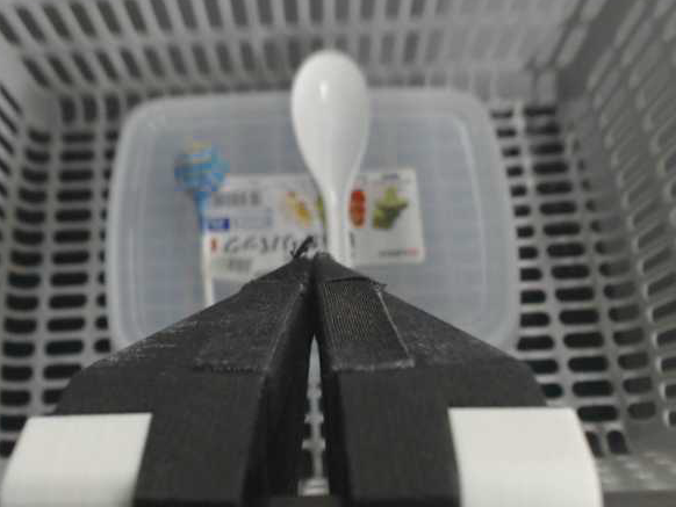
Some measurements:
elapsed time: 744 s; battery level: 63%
**What distance separates the point at (x=329, y=113) from the camera? Report lengths in m. Round it.**
0.39 meters

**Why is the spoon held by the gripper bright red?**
The spoon at the gripper's tips is actually white, not red.

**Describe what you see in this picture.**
A black gripper with white parts reaches toward a white spoon above a translucent plastic container with a printed label, inside a grey slotted basket.

**Range to the container at (x=458, y=225)? Report lengths in m. Round it.**
0.39 meters

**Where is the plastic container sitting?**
In a grey plastic basket

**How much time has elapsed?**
744 seconds

